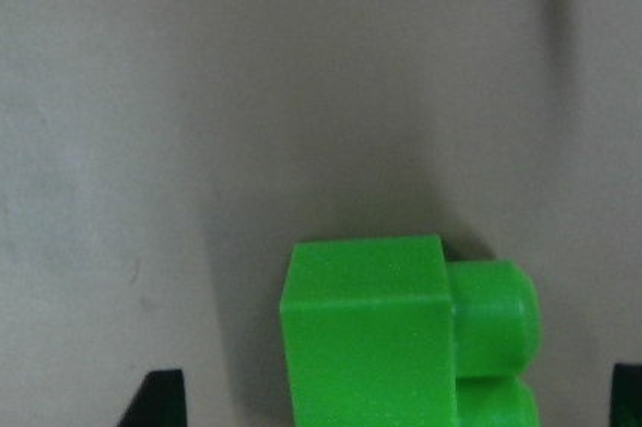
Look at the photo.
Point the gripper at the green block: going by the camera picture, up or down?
Up
